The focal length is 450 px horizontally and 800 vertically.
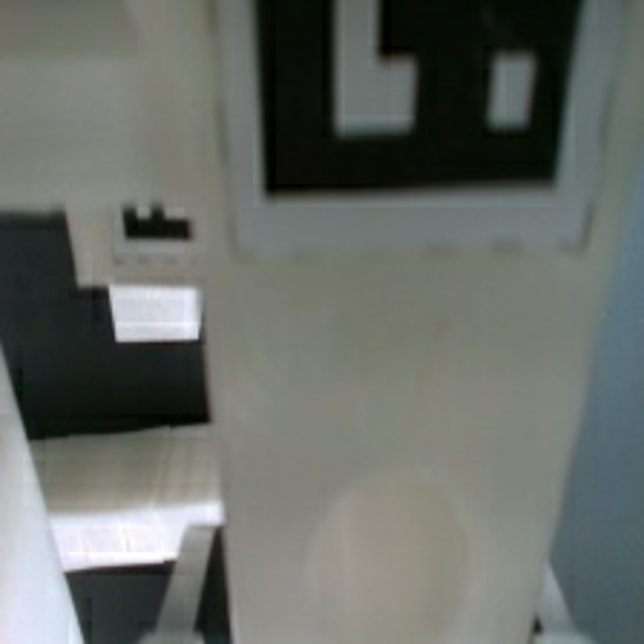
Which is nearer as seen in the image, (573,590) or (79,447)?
(79,447)

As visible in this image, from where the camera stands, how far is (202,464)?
0.216m

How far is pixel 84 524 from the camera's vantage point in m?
0.207

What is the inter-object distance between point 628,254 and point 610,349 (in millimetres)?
30

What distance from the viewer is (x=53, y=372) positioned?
0.702 ft

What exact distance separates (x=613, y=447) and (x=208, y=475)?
0.213 metres

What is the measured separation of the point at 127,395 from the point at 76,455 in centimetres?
3.1

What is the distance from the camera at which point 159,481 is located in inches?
8.39

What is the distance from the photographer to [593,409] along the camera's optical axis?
0.236m

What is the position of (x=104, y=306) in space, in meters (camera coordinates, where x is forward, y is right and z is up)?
(0.203, -0.099, 0.003)

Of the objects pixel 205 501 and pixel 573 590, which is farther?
pixel 573 590

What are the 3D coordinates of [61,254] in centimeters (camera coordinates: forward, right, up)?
(19.3, -11.2, 1.5)

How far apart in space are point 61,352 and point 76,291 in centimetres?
2.3

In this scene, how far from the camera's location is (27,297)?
19.9 centimetres

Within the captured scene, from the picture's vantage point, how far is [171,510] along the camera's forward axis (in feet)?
0.677

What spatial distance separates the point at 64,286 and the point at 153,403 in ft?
0.163

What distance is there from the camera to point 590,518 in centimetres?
26.4

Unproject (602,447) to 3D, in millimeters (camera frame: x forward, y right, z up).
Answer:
(245, 148, -39)

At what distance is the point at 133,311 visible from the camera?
0.525ft

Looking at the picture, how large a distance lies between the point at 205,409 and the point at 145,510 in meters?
0.037
